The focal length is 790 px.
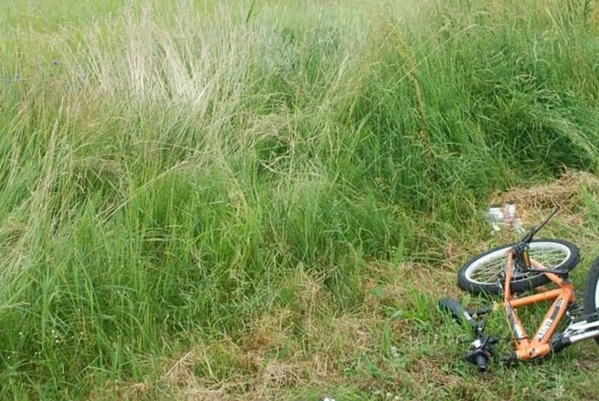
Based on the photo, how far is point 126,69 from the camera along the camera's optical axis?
5.37 metres

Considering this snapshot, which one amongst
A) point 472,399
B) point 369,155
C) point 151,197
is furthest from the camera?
point 369,155

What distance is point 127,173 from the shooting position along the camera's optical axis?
4551mm

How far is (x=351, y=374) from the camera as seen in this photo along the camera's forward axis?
11.5 feet

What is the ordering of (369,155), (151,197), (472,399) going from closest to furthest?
(472,399), (151,197), (369,155)

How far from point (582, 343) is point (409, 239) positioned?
138 cm

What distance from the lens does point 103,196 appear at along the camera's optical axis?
4.56 m

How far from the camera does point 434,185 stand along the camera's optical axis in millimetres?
5364

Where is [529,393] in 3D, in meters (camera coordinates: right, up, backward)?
(0.97, -0.82, -3.33)

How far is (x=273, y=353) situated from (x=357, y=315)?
0.54 m

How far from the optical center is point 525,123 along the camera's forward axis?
20.2ft

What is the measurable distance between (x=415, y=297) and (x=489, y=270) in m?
0.53

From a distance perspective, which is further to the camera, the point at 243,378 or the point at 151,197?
the point at 151,197

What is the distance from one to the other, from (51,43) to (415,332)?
3.55 metres

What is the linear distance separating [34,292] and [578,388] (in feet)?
7.96

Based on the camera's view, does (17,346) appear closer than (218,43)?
Yes

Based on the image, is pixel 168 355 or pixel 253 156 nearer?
pixel 168 355

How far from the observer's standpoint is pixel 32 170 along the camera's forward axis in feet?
14.7

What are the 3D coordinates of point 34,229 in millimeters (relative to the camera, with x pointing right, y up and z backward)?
(-1283, -136, -3928)

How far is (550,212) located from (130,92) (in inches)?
116

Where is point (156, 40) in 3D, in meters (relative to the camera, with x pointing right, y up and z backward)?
(-1.04, 1.17, -5.76)

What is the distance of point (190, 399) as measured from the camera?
329 centimetres

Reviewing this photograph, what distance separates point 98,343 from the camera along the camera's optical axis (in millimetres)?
3587
